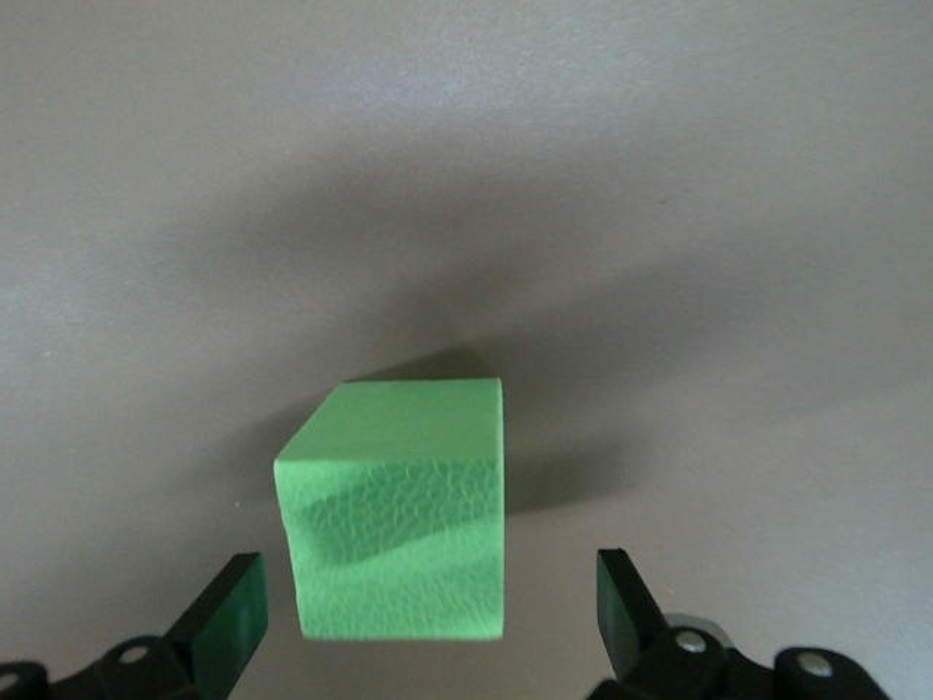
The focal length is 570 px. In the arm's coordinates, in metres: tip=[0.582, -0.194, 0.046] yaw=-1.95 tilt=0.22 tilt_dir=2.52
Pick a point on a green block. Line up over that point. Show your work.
Green block: pixel (389, 489)
Where the gripper would land: (433, 557)
Error right in the image ≈ -0.011 m
Error up in the image ≈ 0.025 m
Image right, in the arm's axes = (cos(yaw), sin(yaw)) = (cos(-1.95), sin(-1.95)) = (-0.370, -0.929)
Image up, in the arm's axes = (-sin(yaw), cos(yaw)) = (0.929, -0.370)
Move = error right × image right + error up × image up = -0.011 × (-0.370, -0.929) + 0.025 × (0.929, -0.370) = (0.027, 0.001) m
Goal = tip + move = (0.582, -0.194) + (0.027, 0.001) = (0.609, -0.193) m
Length of the move = √(0.027² + 0.001²) = 0.027 m
Lined up to begin with (within 0.02 m)? 0.027 ≥ 0.02, so no
